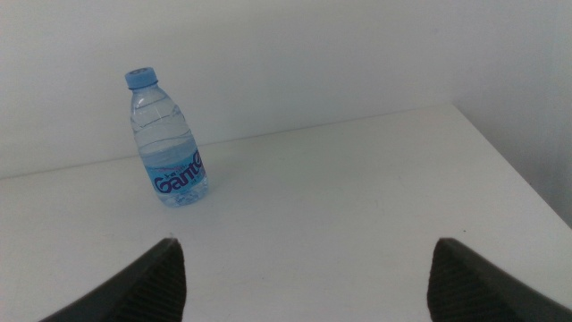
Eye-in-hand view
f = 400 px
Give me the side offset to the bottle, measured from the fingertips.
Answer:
left 14.1 cm
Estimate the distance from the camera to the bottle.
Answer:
47.1 cm
